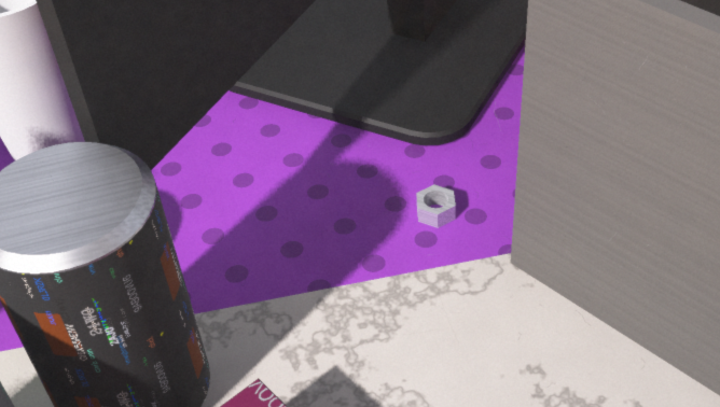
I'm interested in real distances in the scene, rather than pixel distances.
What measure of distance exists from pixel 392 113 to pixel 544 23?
0.187 m

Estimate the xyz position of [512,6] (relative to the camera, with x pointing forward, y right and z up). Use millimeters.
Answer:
(609, 99, 127)

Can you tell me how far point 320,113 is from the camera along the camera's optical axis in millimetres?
551

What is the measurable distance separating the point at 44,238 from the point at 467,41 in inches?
13.04

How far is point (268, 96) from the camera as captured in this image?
0.562m

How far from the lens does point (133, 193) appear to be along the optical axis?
339 millimetres

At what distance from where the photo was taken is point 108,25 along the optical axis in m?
0.360

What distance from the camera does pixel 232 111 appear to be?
565 millimetres

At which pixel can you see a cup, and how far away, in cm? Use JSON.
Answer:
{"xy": [5, 50], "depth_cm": 47.4}

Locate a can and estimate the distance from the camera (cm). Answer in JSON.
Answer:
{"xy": [94, 291], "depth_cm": 33.1}

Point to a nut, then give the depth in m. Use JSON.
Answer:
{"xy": [435, 213], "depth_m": 0.479}

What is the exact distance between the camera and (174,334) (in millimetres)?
374

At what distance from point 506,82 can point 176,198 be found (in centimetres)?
20.7

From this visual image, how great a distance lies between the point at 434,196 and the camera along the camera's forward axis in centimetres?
49.4

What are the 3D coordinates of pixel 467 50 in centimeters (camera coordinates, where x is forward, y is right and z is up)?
(57.8, 6.6, 9.4)

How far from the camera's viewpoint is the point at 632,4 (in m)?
0.325
